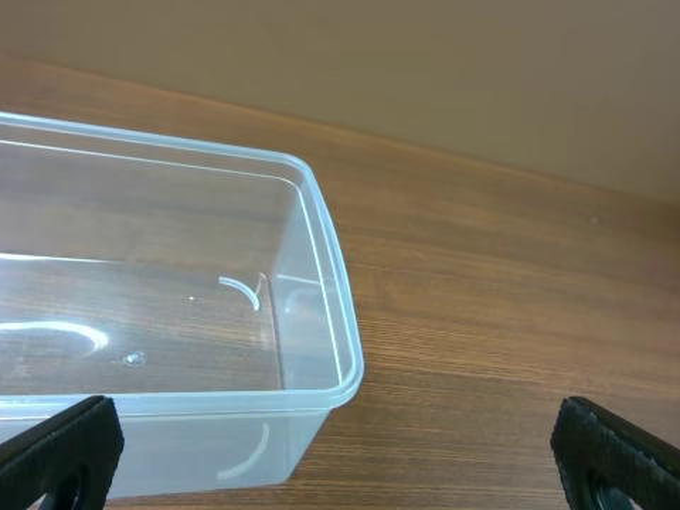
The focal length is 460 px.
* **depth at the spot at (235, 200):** 0.309 metres
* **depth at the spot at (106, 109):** 0.483 metres
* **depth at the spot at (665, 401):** 0.361 metres
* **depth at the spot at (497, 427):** 0.301 metres
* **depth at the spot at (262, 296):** 0.335 metres
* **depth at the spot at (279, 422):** 0.183 metres
